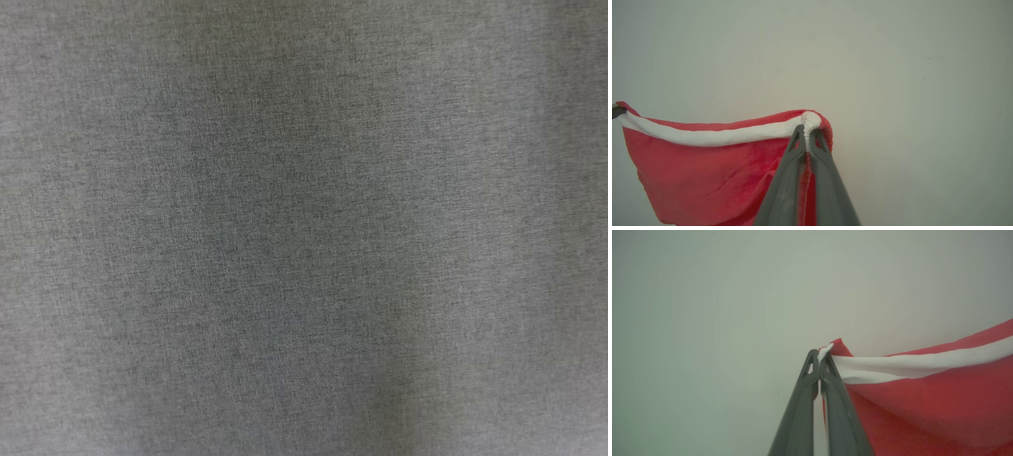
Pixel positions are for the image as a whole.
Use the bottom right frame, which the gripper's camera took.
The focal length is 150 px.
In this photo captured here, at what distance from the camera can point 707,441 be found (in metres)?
0.215

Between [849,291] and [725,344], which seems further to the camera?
[849,291]

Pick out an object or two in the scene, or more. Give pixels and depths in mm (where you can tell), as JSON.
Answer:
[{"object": "garment", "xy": [925, 400]}, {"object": "plain pale wall", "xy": [737, 292], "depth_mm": 191}]

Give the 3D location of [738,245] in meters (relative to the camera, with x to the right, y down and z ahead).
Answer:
(-0.090, -0.129, 0.183)

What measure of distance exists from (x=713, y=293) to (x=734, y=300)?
0.98 inches

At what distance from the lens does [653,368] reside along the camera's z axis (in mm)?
182

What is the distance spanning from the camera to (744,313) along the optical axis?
0.648 feet

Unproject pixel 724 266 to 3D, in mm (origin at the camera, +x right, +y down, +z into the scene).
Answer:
(-107, -103, 183)

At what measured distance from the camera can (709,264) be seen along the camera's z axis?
7.03 inches

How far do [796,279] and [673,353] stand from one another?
190 mm

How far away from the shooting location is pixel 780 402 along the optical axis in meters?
0.278

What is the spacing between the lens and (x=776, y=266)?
0.202 metres

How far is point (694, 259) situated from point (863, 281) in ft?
0.881

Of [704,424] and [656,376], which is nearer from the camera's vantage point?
[656,376]

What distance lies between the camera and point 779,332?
22.3cm

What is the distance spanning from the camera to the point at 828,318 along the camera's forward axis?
0.924 ft

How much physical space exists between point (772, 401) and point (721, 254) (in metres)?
0.232

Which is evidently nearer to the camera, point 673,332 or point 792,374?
point 673,332
